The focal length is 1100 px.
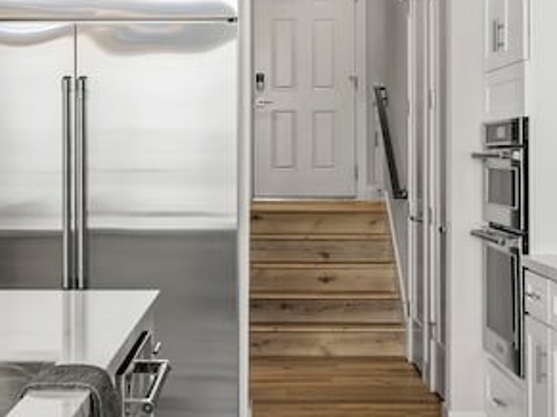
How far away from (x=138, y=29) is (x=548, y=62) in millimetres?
1602

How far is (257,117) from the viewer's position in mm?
9476

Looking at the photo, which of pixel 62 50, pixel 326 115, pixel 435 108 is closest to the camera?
pixel 62 50

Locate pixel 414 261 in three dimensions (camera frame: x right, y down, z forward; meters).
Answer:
(0.83, 0.32, 6.80)

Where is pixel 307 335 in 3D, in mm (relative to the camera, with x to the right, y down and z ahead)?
(178, 791, 6961)

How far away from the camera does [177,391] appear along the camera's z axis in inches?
173

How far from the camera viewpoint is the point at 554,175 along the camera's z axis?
4.29 meters

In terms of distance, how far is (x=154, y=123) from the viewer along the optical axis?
4.35 meters

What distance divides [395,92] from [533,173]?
4.08 m

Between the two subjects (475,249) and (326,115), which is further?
(326,115)

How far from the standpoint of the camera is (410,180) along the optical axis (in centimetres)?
697

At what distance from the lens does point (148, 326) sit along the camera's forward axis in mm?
2822

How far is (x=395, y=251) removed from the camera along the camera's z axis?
7.68 m

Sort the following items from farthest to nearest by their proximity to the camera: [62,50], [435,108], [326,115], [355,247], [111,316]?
[326,115] > [355,247] > [435,108] > [62,50] > [111,316]

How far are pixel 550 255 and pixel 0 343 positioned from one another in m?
2.59

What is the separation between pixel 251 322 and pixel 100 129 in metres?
3.00

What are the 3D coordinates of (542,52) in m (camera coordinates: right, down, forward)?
(1.02, -0.60, 4.27)

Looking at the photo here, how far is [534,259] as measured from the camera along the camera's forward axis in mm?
4110

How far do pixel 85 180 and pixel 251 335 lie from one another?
9.09 feet

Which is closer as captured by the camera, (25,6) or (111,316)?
(111,316)

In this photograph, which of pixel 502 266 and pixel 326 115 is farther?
pixel 326 115

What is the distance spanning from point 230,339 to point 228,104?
0.93m

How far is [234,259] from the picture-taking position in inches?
173
